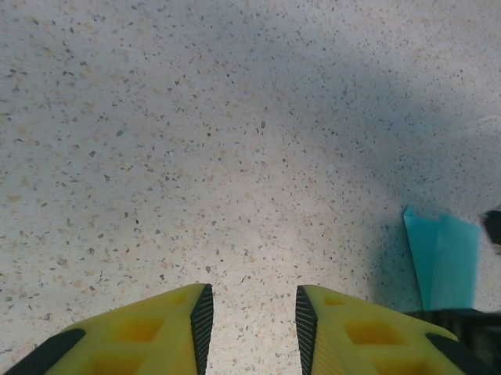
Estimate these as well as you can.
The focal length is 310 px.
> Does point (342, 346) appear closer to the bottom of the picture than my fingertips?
Yes.
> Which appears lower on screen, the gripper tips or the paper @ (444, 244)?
The gripper tips.
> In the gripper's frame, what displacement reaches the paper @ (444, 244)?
Right by 0.175 m, then down by 0.101 m, then forward by 0.160 m.
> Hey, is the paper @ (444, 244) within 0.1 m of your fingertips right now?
No.
